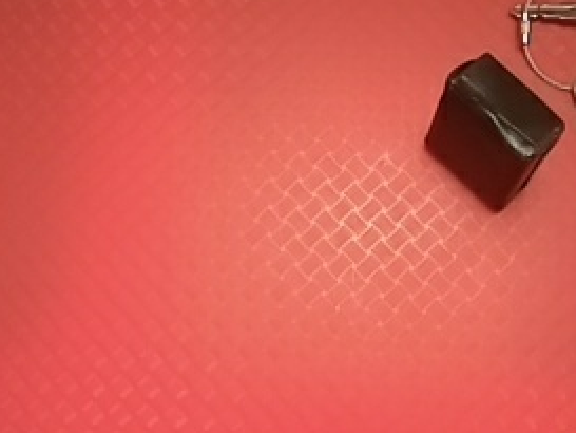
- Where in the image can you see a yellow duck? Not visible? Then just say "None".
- None
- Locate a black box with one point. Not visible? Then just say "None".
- (494, 132)
